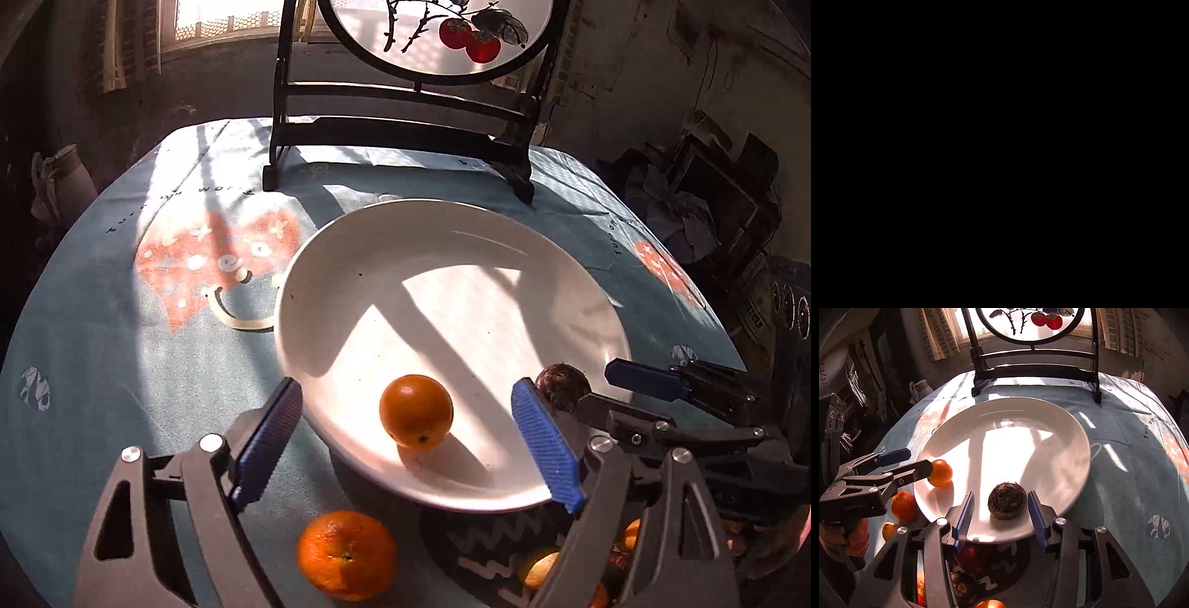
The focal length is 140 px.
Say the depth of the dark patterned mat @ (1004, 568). approximately 11.6 centimetres
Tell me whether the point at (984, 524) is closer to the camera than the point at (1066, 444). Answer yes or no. yes
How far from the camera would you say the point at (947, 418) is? approximately 32.2 centimetres
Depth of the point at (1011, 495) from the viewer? approximately 13.8 centimetres
